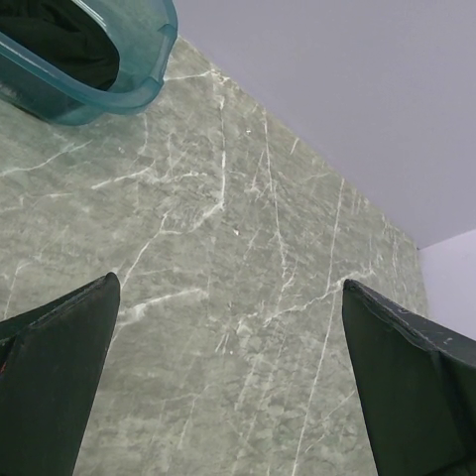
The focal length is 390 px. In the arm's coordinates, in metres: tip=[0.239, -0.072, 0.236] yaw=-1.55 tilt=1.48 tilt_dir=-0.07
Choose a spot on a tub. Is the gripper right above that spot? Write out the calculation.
Tub: pixel (141, 59)
Going straight down, the gripper lands at: (23, 376)
Gap right in the image: about 0.006 m
Gap up in the image: about 0.341 m
Image right, in the arm's axes = (cos(yaw), sin(yaw)) = (cos(-1.55), sin(-1.55)) = (0.021, -1.000)
Image up, in the arm's axes = (-sin(yaw), cos(yaw)) = (1.000, 0.021)
Move = gap right * image right + gap up * image up = 0.006 * (0.021, -1.000) + 0.341 * (1.000, 0.021) = (0.341, 0.001) m
Goal = tip + move = (0.239, -0.072) + (0.341, 0.001) = (0.580, -0.071) m
Length of the move = sqrt(0.341^2 + 0.001^2) = 0.341 m
Lined up (within 0.02 m)? 0.341 >= 0.02, so no
